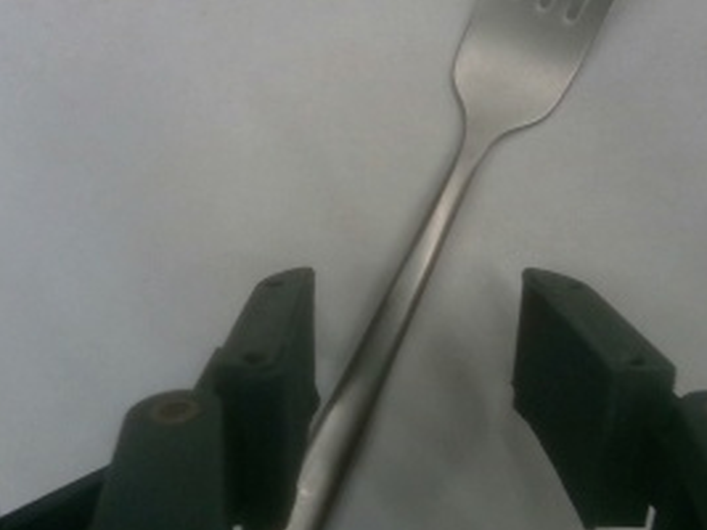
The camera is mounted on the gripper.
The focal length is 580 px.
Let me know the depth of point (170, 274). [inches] Depth: 4.7 in.
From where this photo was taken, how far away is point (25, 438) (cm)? Maybe 12.2 cm.
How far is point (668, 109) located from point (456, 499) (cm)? About 8.9 cm, straight-line.
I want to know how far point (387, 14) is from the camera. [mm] About 119 mm.
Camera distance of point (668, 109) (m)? About 0.114 m.
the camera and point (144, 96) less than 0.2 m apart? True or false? true
